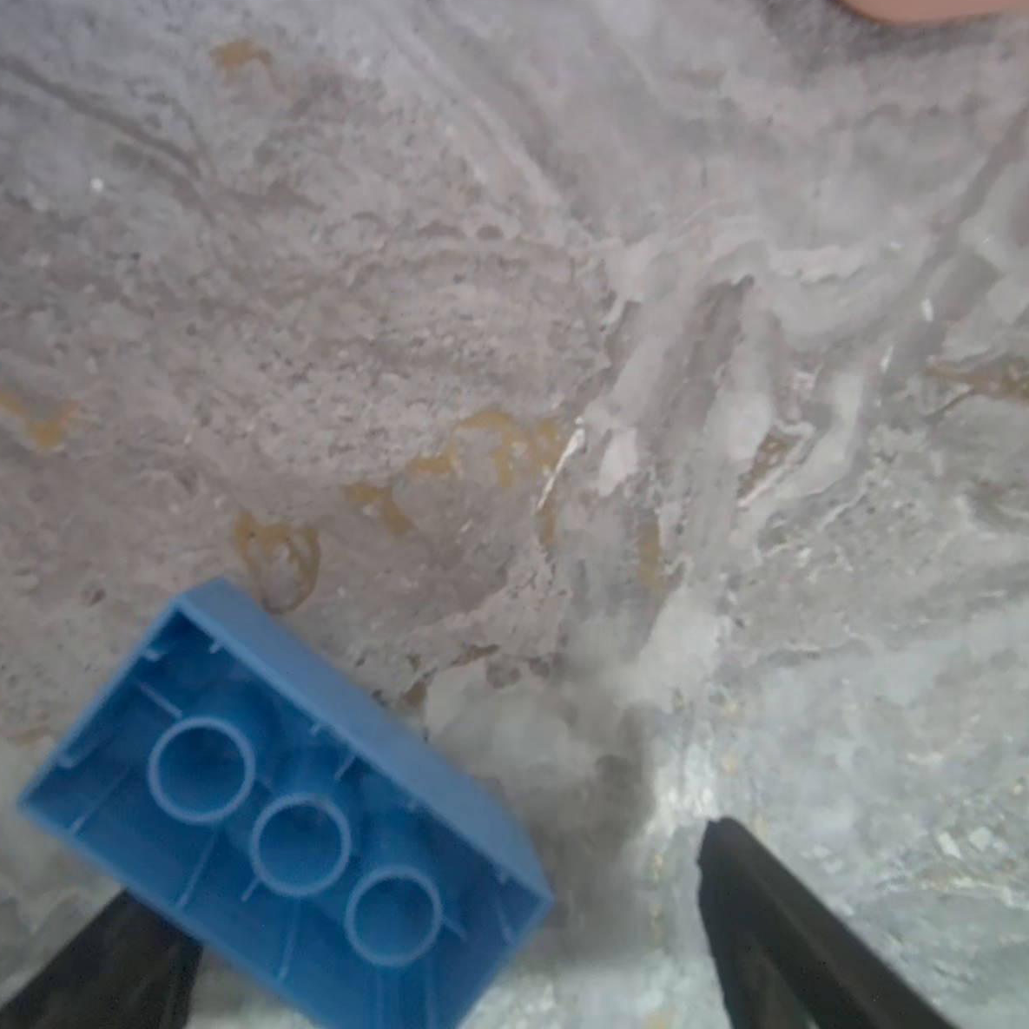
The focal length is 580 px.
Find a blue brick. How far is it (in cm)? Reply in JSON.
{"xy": [234, 781], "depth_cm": 7.5}
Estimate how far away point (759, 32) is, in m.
0.103
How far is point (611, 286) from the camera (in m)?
0.102
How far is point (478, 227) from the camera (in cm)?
9.8
